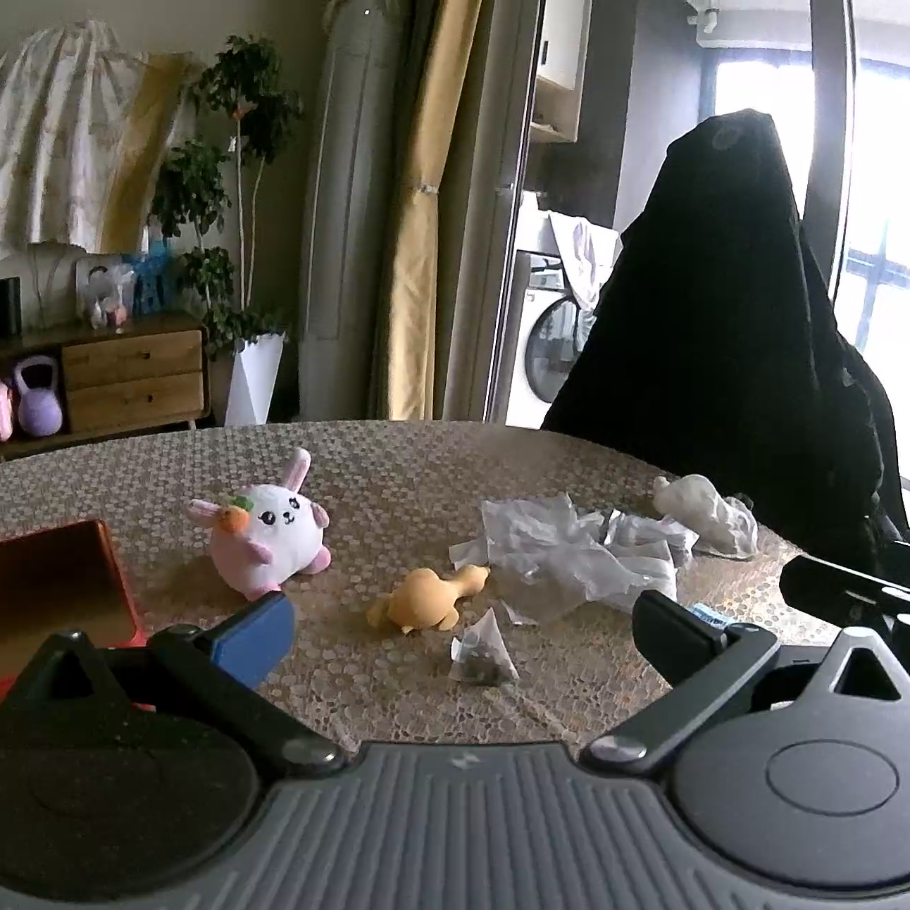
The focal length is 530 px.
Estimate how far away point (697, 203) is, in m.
0.868
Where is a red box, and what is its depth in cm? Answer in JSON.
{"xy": [72, 564], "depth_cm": 38.4}
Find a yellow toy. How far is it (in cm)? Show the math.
Location: (424, 599)
Edges: (425, 568), (430, 627)
Span in the image = sqrt((430 - 425)^2 + (627 - 568)^2) = 59 px
Real span ≈ 5.2 cm
Distance = focal length * real span / span in the image = 530 * 5.2 / 59 = 46.7 cm
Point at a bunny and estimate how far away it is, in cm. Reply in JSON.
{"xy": [267, 539], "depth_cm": 41.1}
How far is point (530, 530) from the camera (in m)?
0.550
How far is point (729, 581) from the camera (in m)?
0.544
